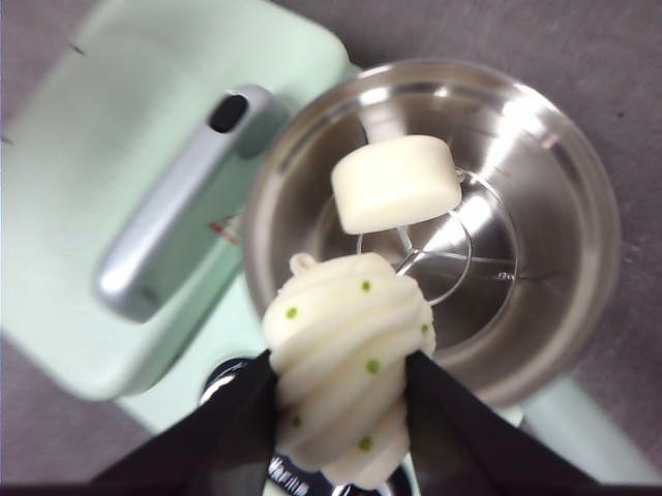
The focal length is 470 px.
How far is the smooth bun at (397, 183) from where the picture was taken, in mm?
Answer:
Estimated at 217 mm.
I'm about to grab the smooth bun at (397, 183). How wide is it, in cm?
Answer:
Roughly 4.2 cm.
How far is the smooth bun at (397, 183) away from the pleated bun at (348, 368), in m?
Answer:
Just about 0.127 m.
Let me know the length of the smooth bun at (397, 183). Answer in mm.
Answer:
Somewhere around 63 mm.
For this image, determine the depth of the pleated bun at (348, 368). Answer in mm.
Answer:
Its depth is about 106 mm.
